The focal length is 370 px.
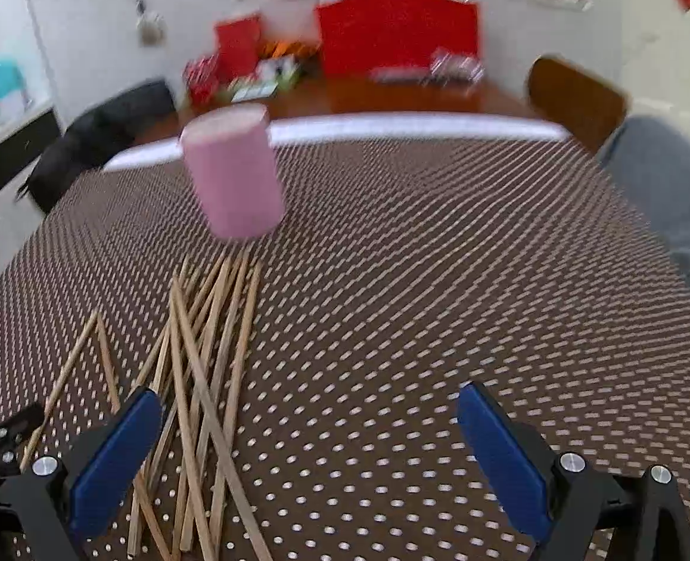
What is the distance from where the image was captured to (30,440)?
0.622ft

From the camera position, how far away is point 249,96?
78.2cm

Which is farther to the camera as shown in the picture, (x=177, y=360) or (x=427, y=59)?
(x=427, y=59)

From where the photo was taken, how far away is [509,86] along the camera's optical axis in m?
0.951

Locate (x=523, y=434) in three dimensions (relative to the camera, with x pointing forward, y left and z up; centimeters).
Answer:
(8.1, -4.7, -3.9)

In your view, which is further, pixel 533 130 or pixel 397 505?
pixel 533 130

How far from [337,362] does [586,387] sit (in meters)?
0.174

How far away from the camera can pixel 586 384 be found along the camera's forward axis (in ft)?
0.671

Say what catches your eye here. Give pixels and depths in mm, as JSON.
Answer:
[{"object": "pink cup", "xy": [233, 179], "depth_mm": 312}]

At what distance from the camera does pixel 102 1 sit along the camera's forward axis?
0.768 metres

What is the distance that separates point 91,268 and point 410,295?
0.334 m

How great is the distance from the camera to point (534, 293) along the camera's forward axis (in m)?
0.270

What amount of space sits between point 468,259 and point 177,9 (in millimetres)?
1155

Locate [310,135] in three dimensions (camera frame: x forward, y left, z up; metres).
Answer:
(0.514, 0.047, 0.215)

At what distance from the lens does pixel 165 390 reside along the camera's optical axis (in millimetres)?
223

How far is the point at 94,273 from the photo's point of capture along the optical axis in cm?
33.1

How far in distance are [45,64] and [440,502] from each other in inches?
67.11

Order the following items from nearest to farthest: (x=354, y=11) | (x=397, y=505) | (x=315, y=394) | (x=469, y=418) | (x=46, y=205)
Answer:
(x=469, y=418) → (x=397, y=505) → (x=315, y=394) → (x=46, y=205) → (x=354, y=11)
